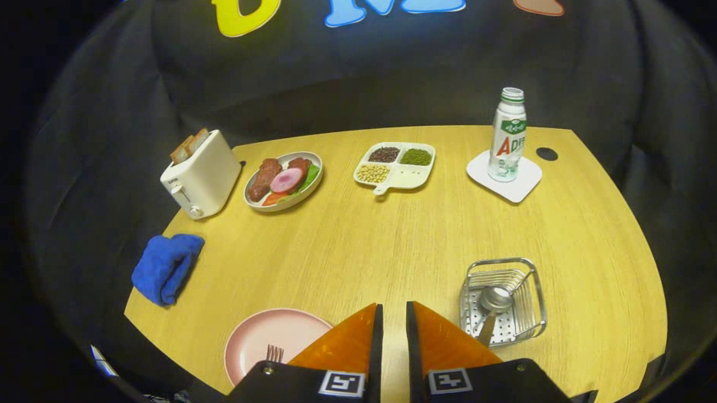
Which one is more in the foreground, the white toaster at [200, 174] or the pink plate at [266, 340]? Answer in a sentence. That's the pink plate.
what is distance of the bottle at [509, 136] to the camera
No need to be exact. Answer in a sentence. The depth is 33 centimetres.
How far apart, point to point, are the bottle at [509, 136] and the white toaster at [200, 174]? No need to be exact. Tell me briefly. Roughly 60 centimetres.
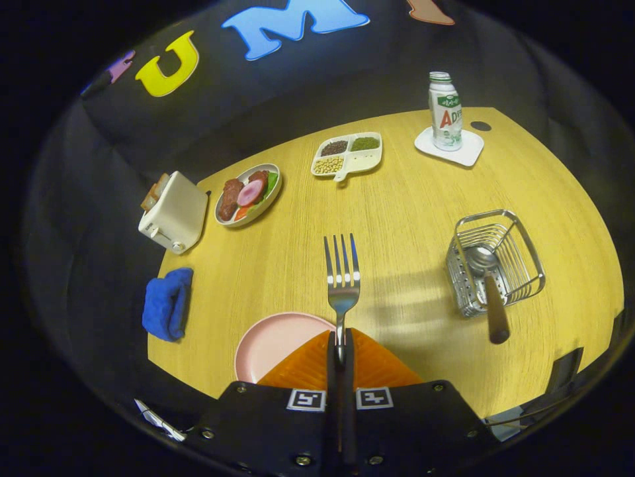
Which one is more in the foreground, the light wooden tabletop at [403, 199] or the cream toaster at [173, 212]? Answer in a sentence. That's the light wooden tabletop.
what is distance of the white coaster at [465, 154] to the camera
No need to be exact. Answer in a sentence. The depth is 31 centimetres.
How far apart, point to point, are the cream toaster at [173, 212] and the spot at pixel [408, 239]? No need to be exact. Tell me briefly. Roughly 50 centimetres.
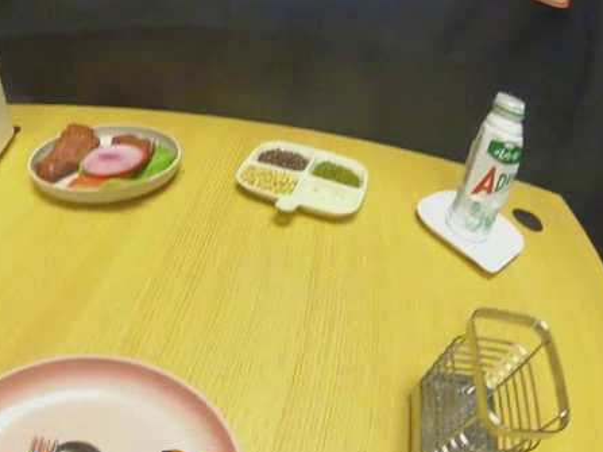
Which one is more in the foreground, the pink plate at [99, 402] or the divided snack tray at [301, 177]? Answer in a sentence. That's the pink plate.
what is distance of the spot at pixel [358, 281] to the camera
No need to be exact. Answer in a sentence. The depth is 41 centimetres.
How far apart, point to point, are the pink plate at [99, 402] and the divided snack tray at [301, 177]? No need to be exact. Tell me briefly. Roughly 39 centimetres.
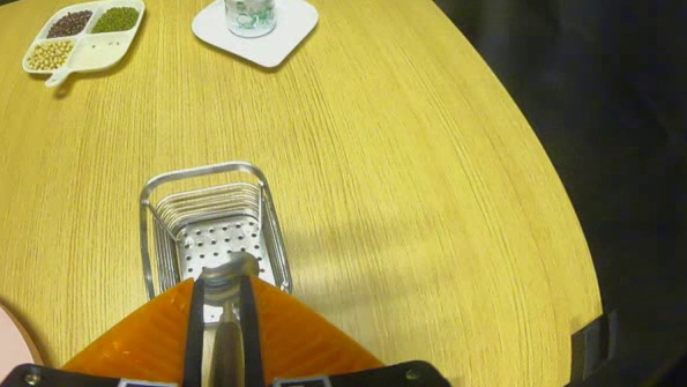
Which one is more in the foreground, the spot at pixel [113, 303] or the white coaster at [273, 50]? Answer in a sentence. That's the spot at pixel [113, 303].
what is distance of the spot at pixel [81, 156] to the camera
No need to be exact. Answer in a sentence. The depth is 28 centimetres.
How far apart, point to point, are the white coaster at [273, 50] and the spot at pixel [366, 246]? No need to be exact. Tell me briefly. Roughly 25 centimetres.
